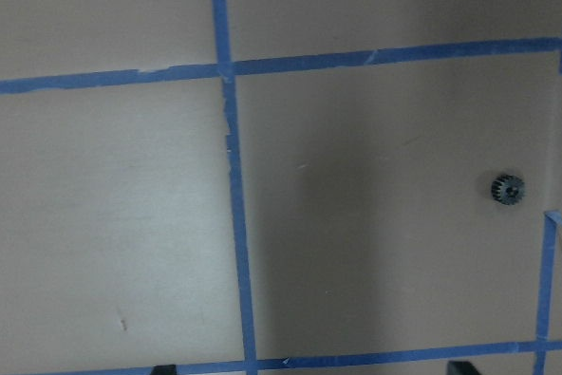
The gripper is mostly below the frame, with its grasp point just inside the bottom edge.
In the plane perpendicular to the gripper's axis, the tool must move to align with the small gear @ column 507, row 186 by 16 cm to the right and 6 cm up.
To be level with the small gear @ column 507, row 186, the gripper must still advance 18 cm.
